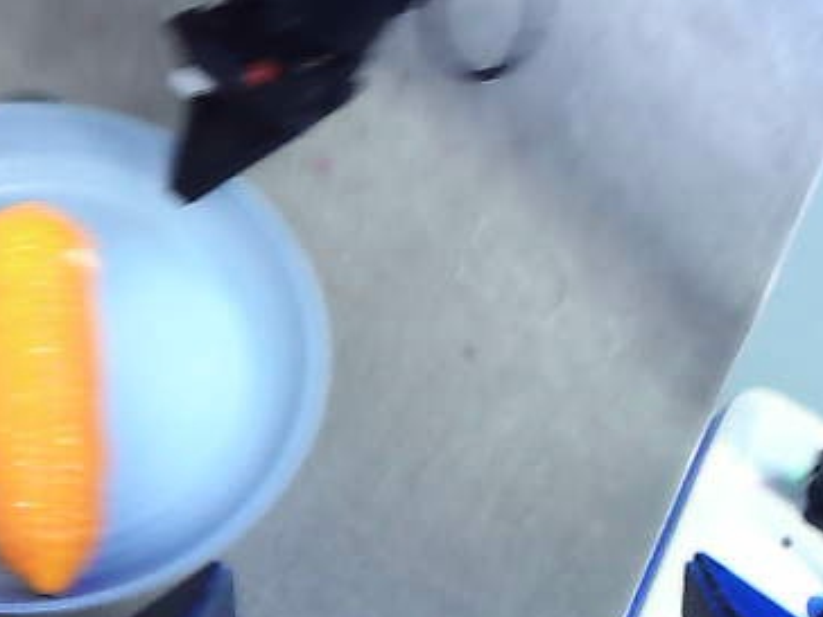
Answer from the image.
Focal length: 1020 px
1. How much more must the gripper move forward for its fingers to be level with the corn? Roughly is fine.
Approximately 10 in.
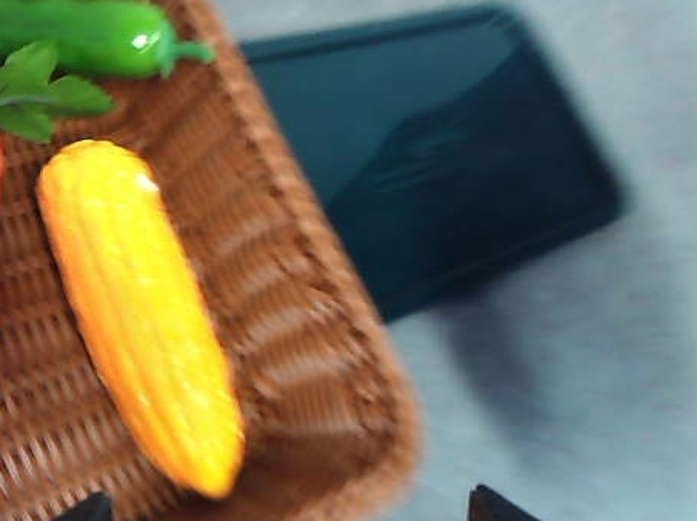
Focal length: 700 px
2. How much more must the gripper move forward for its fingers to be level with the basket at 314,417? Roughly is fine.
Approximately 6 in.
